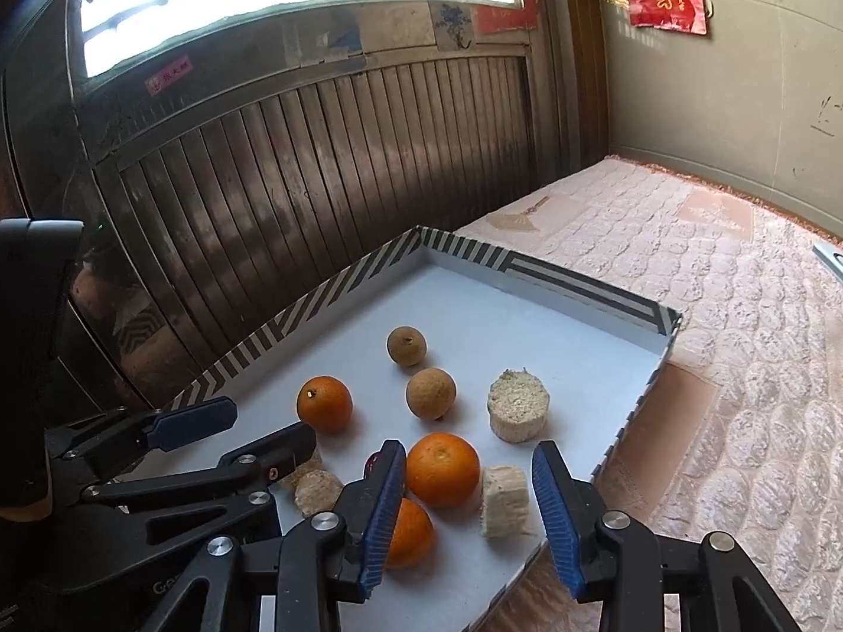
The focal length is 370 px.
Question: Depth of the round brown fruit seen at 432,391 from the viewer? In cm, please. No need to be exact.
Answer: Its depth is about 19 centimeters.

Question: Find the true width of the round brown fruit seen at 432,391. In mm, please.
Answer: 25 millimeters, roughly.

